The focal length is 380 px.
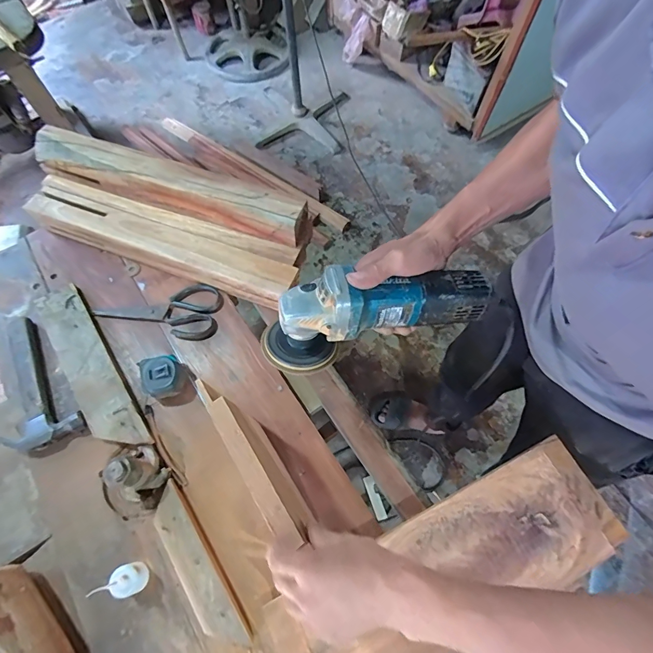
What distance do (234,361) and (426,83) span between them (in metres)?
1.808

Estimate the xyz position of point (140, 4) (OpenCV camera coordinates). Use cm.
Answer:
(-103.6, -179.6, 213.0)

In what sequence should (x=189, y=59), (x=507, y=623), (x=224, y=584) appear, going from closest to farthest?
(x=507, y=623) < (x=224, y=584) < (x=189, y=59)

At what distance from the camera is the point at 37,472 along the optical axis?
0.582 m

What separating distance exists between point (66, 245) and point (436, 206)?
1.426 m

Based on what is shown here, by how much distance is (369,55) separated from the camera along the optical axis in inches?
81.87

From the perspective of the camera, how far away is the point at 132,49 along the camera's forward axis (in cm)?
211.1

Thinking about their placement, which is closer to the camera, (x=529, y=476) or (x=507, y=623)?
(x=507, y=623)

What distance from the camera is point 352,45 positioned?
195.5cm

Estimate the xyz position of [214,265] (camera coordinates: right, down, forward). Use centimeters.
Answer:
(-19.4, -10.5, 65.7)

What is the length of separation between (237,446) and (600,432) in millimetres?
508

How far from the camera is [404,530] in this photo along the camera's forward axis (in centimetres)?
52.2

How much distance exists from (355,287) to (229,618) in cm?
44.8

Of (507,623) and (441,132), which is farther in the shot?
(441,132)

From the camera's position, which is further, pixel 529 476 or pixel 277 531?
pixel 529 476

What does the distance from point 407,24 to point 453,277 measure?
1.846m

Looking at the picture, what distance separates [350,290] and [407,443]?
99.9 centimetres

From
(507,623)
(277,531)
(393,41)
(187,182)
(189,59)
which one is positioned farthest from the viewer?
(189,59)

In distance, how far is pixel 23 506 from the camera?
56.5cm

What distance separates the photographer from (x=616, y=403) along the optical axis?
0.492 meters

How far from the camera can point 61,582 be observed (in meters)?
0.523

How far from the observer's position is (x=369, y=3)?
1808 mm

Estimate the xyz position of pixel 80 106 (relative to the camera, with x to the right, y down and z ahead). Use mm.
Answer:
(-1265, -1134, 1963)
